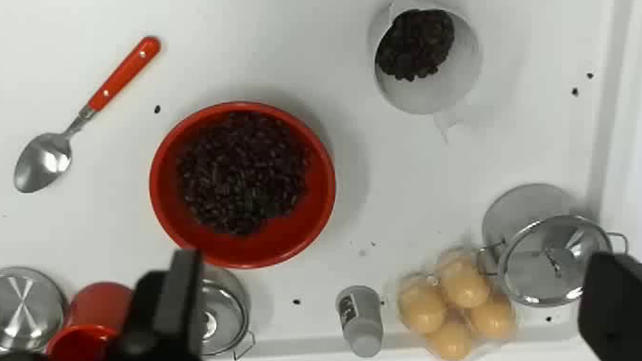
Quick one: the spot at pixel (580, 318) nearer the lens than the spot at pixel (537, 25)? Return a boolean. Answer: True
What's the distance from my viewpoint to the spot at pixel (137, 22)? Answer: Approx. 58.6 cm
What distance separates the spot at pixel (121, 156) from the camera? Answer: Approx. 63.8 cm
